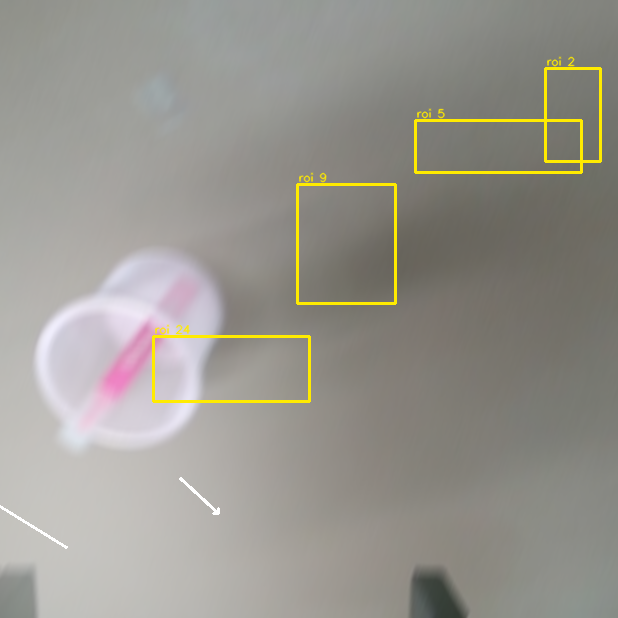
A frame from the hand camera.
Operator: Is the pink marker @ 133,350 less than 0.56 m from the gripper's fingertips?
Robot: Yes
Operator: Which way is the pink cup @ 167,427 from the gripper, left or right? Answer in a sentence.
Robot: Measured against the claw, the pink cup @ 167,427 lies left.
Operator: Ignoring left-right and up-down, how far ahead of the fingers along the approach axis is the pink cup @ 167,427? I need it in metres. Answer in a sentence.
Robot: The gripper's remaining advance to be level with the pink cup @ 167,427 is 0.199 m.
